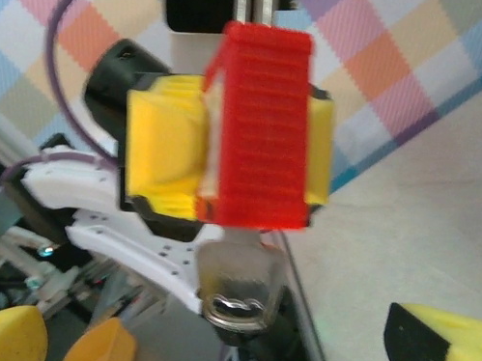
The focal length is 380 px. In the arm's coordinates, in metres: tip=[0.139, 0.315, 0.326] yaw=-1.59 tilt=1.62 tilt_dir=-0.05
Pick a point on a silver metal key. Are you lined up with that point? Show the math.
Silver metal key: at (238, 287)
Spot straight below the gripper: below the image
Error right in the image ≈ 0.008 m
Error up in the image ≈ 0.006 m
Image right, in the arm's axes = (cos(yaw), sin(yaw)) = (cos(-1.59), sin(-1.59)) = (-0.019, -1.000)
Image up, in the arm's axes = (-sin(yaw), cos(yaw)) = (1.000, -0.019)
Move = error right × image right + error up × image up = 0.008 × (-0.019, -1.000) + 0.006 × (1.000, -0.019) = (0.006, -0.008) m
New position = tip + move = (0.139, 0.315) + (0.006, -0.008) = (0.145, 0.307) m
Length of the move = √(0.006² + (-0.008)²) = 0.010 m
Lined up (within 0.02 m)? 0.010 < 0.02, so yes
